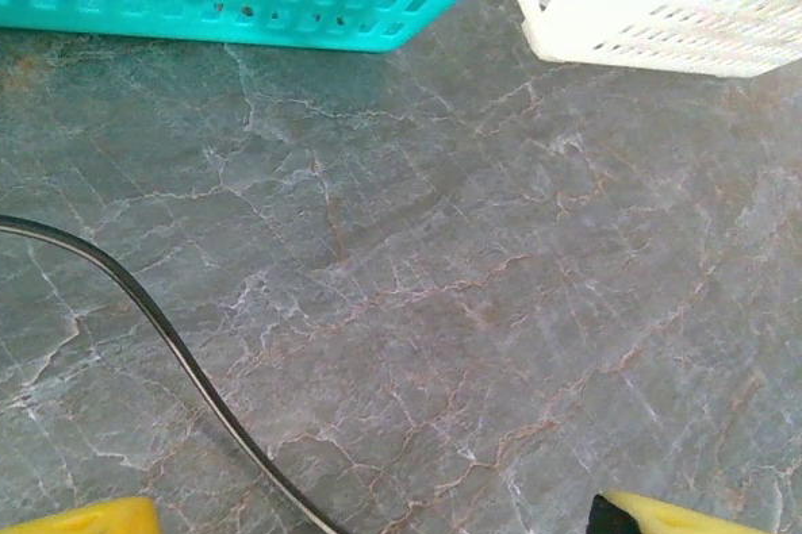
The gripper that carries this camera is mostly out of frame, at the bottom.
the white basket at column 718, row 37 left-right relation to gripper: right
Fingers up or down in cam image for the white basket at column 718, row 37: up
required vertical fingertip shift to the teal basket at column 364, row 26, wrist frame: up by 9 cm
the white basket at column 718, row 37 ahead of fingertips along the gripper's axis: 21 cm
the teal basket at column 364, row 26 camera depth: 18 cm
